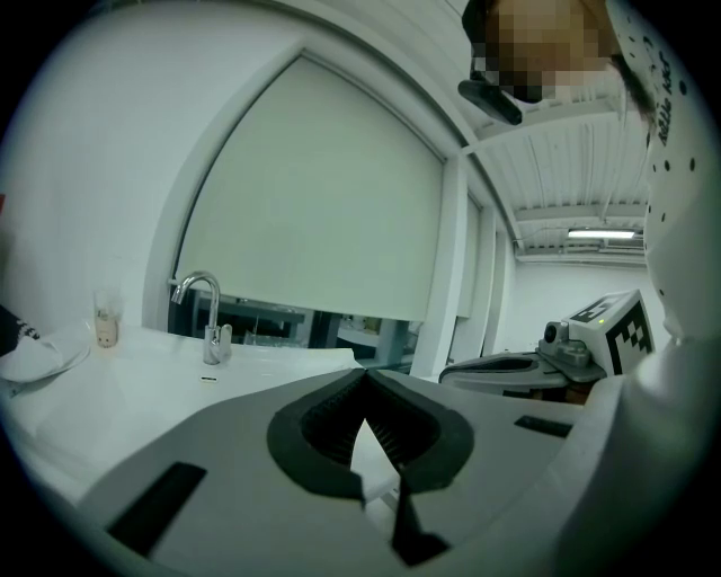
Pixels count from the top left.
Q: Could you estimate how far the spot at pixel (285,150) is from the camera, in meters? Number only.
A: 0.634
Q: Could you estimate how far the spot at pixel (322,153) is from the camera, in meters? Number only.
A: 0.739
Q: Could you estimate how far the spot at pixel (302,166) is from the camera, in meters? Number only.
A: 0.693
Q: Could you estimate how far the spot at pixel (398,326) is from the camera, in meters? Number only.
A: 1.569
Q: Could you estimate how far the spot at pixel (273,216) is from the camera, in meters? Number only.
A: 0.652
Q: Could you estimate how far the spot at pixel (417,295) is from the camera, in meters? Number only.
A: 1.243
